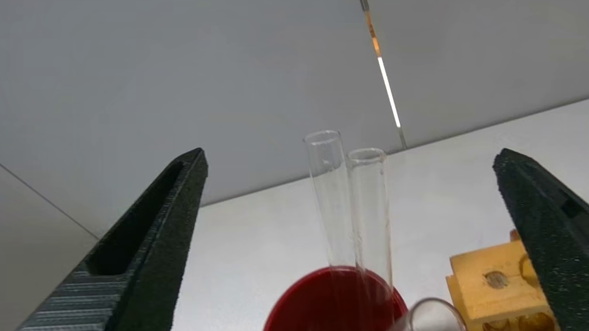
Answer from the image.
Query: What distance is the spot at 257,314 from the camera at, in cm? Just the number.
Result: 32
Query: Does the camera see the spot at 431,53 at a greater distance than the dark red opaque cup near 332,320?
Result: Yes
Query: What's the range from the camera to the spot at 300,247, in cm? Just the number.
Result: 36
